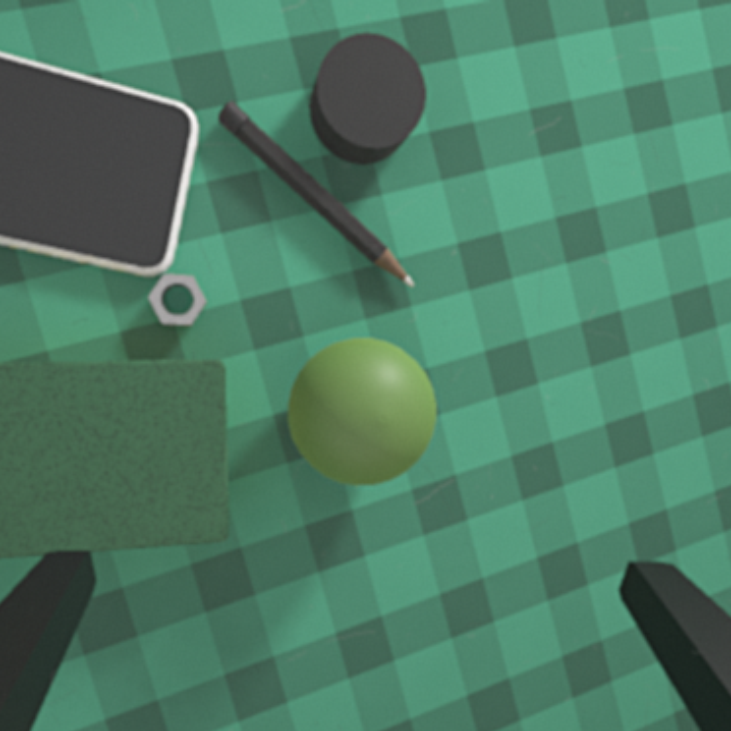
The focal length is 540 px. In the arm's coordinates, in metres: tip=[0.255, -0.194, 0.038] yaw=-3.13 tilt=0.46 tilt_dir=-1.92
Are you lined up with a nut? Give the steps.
Nut: pixel (169, 283)
Where the gripper would land: (279, 453)
Offset right in the picture: about -0.046 m
Offset up in the picture: about 0.069 m
Picture right, in the arm's axes = (cos(yaw), sin(yaw)) = (cos(-3.13), sin(-3.13)) = (-1.000, -0.012)
Picture up, in the arm's axes = (-sin(yaw), cos(yaw)) = (0.012, -1.000)
Move = offset right * picture right + offset up * picture up = -0.046 * (-1.000, -0.012) + 0.069 * (0.012, -1.000) = (0.047, -0.068) m
New position = tip + move = (0.255, -0.194) + (0.047, -0.068) = (0.302, -0.262) m
Distance to move = sqrt(0.047^2 + (-0.068)^2) = 0.083 m
Lined up (within 0.02 m)? 0.083 >= 0.02, so no
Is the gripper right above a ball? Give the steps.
Ball: pixel (362, 411)
Where the gripper would land: (279, 453)
Offset right in the picture: about 0.020 m
Offset up in the picture: about 0.023 m
Picture right, in the arm's axes = (cos(yaw), sin(yaw)) = (cos(-3.13), sin(-3.13)) = (-1.000, -0.012)
Picture up, in the arm's axes = (-sin(yaw), cos(yaw)) = (0.012, -1.000)
Move = offset right * picture right + offset up * picture up = 0.020 * (-1.000, -0.012) + 0.023 * (0.012, -1.000) = (-0.020, -0.023) m
New position = tip + move = (0.255, -0.194) + (-0.020, -0.023) = (0.235, -0.217) m
Distance to move = sqrt((-0.020)^2 + (-0.023)^2) = 0.030 m
Lined up (within 0.02 m)? 0.030 >= 0.02, so no
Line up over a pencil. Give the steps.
Pencil: pixel (309, 189)
Where the gripper would land: (279, 453)
Offset right in the picture: about 0.008 m
Offset up in the picture: about 0.110 m
Picture right, in the arm's axes = (cos(yaw), sin(yaw)) = (cos(-3.13), sin(-3.13)) = (-1.000, -0.012)
Picture up, in the arm's axes = (-sin(yaw), cos(yaw)) = (0.012, -1.000)
Move = offset right * picture right + offset up * picture up = 0.008 * (-1.000, -0.012) + 0.110 * (0.012, -1.000) = (-0.007, -0.110) m
New position = tip + move = (0.255, -0.194) + (-0.007, -0.110) = (0.248, -0.304) m
Distance to move = sqrt((-0.007)^2 + (-0.110)^2) = 0.110 m
Already lined up (within 0.02 m)? 0.110 >= 0.02, so no
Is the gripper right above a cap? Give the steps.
Cap: pixel (366, 99)
Where the gripper would land: (279, 453)
Offset right in the picture: about 0.030 m
Offset up in the picture: about 0.145 m
Picture right, in the arm's axes = (cos(yaw), sin(yaw)) = (cos(-3.13), sin(-3.13)) = (-1.000, -0.012)
Picture up, in the arm's axes = (-sin(yaw), cos(yaw)) = (0.012, -1.000)
Move = offset right * picture right + offset up * picture up = 0.030 * (-1.000, -0.012) + 0.145 * (0.012, -1.000) = (-0.028, -0.145) m
New position = tip + move = (0.255, -0.194) + (-0.028, -0.145) = (0.227, -0.339) m
Distance to move = sqrt((-0.028)^2 + (-0.145)^2) = 0.148 m
Lined up (within 0.02 m)? 0.148 >= 0.02, so no
